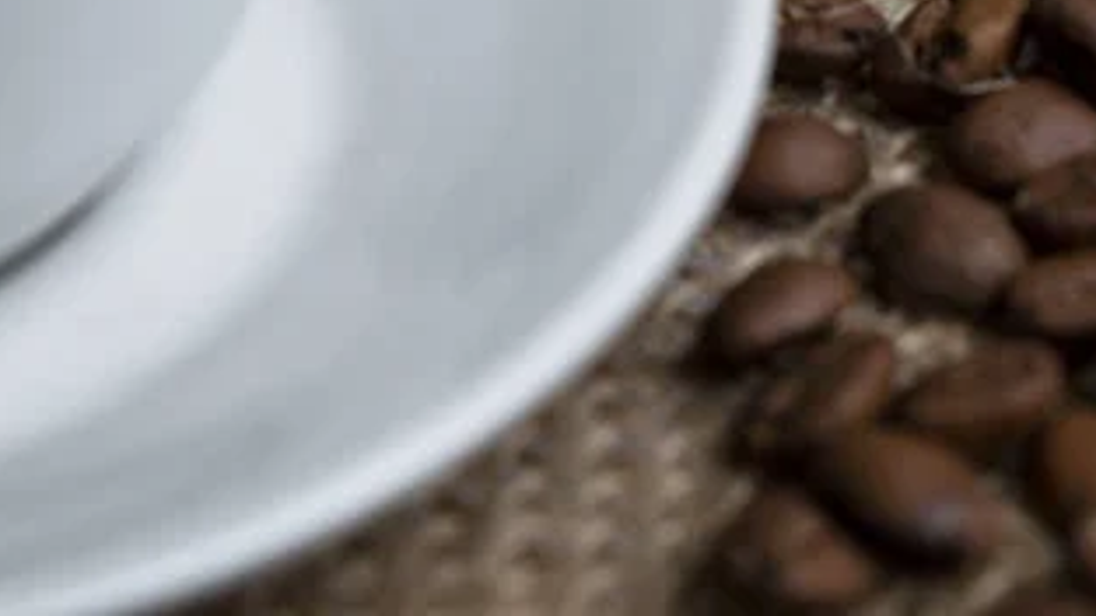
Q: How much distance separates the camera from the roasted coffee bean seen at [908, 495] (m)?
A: Its depth is about 0.234 meters.
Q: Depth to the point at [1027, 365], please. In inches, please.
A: I'd say 9.6 inches.
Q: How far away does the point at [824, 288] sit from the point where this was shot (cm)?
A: Looks like 25.1 centimeters.
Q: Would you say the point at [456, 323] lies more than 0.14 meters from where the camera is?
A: Yes
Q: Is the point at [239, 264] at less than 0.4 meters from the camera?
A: Yes
